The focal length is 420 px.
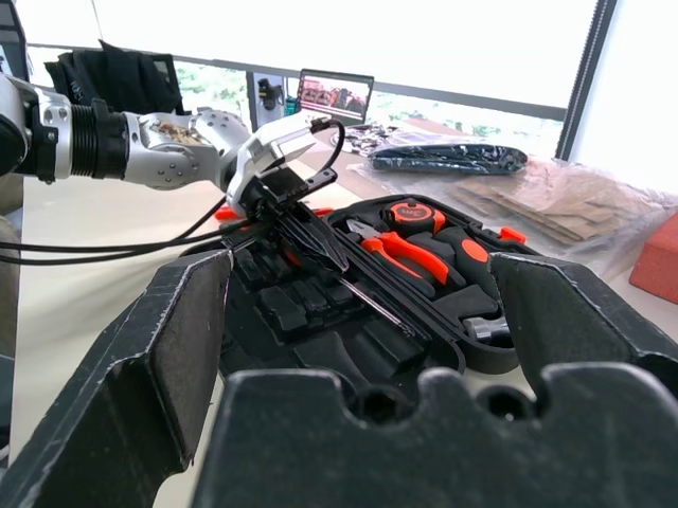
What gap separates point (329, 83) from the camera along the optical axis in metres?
1.09

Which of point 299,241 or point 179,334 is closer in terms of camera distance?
point 179,334

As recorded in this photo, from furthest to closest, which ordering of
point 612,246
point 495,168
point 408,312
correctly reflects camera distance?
point 495,168
point 612,246
point 408,312

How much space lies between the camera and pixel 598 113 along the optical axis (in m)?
0.77

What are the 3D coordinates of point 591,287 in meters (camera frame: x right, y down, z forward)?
(0.043, 0.006, 0.070)

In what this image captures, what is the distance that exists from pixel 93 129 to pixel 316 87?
89.7cm

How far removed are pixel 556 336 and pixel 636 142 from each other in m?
0.85

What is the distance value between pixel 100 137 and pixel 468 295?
0.31 metres

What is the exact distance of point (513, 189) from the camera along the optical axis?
1.813 feet

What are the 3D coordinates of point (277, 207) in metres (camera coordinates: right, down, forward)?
(-0.047, -0.038, 0.348)

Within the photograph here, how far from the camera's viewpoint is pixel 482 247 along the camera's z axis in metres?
0.39

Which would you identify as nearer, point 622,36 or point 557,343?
point 557,343

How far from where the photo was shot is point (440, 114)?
0.92 m

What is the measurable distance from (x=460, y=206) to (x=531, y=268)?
47.4 centimetres

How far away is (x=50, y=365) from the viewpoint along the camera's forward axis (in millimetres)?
299

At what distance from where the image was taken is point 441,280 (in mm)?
348

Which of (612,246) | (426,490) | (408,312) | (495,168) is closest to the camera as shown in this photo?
(426,490)

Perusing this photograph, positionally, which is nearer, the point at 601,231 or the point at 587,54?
the point at 601,231

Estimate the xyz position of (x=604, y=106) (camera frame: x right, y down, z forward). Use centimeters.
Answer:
(49.8, -27.1, 75.8)

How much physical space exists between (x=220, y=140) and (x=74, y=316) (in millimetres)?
193

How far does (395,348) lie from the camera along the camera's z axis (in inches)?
11.46

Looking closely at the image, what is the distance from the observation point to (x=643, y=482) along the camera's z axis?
39 mm

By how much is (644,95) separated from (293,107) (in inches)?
33.35
